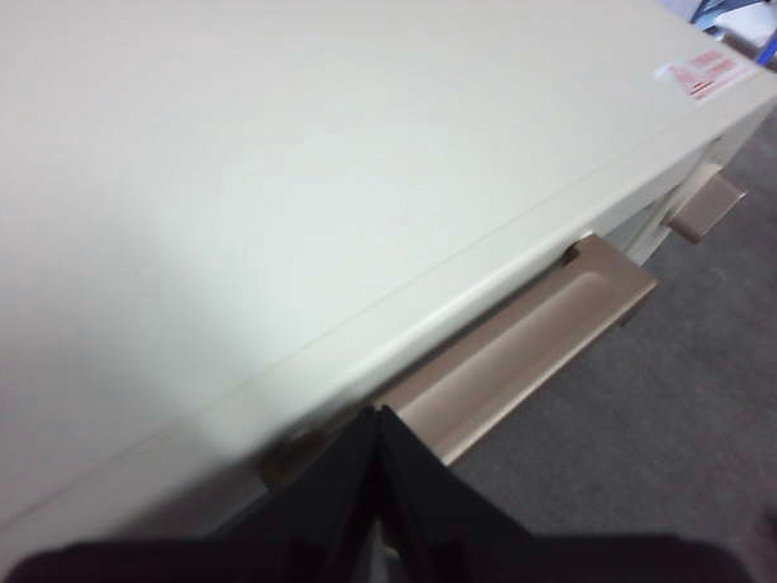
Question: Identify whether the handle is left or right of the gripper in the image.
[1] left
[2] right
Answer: 2

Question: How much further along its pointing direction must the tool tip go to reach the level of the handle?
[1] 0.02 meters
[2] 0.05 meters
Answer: 2

